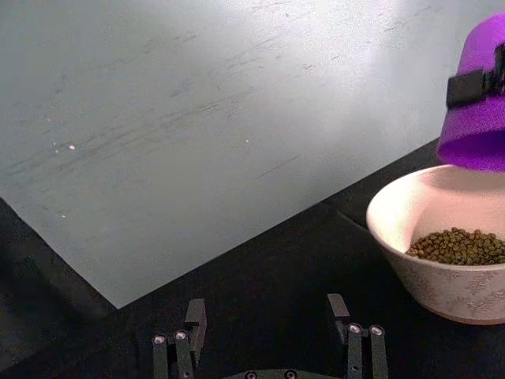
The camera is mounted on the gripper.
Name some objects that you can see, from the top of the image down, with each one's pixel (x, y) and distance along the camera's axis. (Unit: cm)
1. white bowl: [415, 205]; 29.3 cm
2. brown pellet: [455, 245]; 27.4 cm

